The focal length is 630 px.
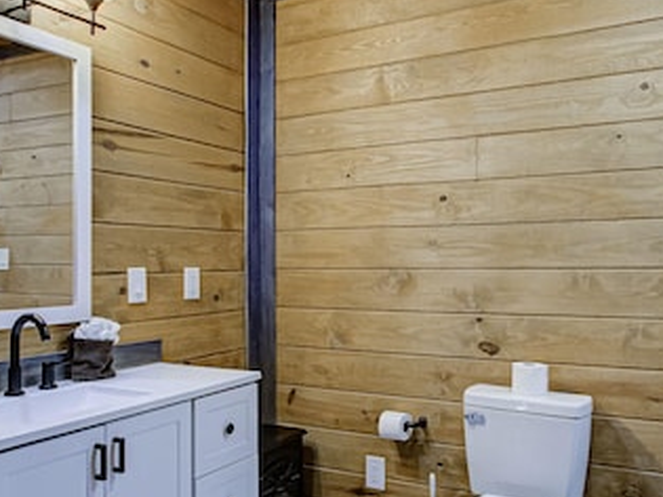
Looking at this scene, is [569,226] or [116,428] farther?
[569,226]

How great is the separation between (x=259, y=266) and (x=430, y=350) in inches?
34.2

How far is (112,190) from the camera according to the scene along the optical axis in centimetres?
224

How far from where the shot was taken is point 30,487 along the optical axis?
57.0 inches

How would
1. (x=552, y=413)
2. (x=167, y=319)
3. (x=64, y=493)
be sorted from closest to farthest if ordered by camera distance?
(x=64, y=493)
(x=552, y=413)
(x=167, y=319)

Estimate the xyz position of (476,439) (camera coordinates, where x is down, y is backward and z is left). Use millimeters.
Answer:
(645, -2078, -495)

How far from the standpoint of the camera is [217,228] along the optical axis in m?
2.66

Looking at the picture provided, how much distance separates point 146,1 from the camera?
2.37 m

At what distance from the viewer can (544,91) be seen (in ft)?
7.21

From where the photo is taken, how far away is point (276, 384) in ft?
9.12

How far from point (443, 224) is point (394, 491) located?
1.08 m

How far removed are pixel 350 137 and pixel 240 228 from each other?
0.62 m

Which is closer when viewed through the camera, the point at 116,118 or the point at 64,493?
the point at 64,493

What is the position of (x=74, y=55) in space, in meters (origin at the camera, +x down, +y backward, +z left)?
(-0.60, -2.10, 0.80)

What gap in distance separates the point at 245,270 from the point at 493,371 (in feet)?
3.80

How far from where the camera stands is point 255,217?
112 inches

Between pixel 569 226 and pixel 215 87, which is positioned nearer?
pixel 569 226

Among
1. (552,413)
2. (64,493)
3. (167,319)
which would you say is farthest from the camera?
(167,319)

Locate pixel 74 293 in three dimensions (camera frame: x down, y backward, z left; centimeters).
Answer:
(15, -210, 81)

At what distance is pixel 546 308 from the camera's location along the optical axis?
2171 mm

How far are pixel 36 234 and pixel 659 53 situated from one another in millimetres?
2057

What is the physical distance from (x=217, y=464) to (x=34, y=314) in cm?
70

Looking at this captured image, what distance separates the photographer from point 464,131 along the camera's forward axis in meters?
2.36
